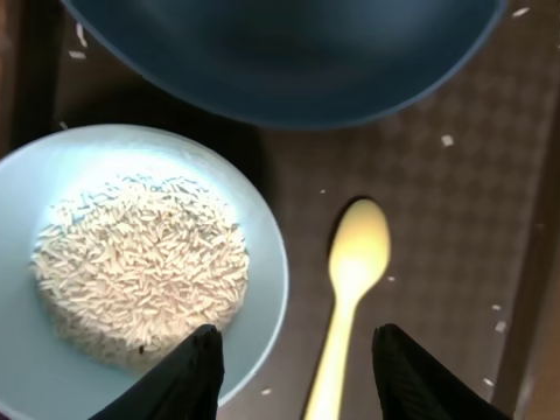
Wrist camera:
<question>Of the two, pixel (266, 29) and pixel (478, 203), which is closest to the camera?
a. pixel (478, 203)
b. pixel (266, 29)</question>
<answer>b. pixel (266, 29)</answer>
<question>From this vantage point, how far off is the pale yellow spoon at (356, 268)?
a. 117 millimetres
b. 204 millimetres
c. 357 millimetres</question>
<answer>b. 204 millimetres</answer>
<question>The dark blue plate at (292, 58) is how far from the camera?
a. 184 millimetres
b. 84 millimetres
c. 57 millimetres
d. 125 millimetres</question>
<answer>a. 184 millimetres</answer>
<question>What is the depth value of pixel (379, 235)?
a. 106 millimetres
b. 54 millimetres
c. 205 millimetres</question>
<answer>c. 205 millimetres</answer>
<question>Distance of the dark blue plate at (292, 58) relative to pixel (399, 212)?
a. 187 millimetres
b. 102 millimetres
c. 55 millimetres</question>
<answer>b. 102 millimetres</answer>
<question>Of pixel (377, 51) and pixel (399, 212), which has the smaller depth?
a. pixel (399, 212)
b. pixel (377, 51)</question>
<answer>b. pixel (377, 51)</answer>
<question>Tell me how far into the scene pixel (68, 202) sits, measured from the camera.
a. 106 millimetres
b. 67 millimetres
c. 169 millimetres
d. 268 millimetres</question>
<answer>c. 169 millimetres</answer>
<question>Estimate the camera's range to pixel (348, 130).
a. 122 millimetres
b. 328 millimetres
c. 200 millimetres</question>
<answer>c. 200 millimetres</answer>
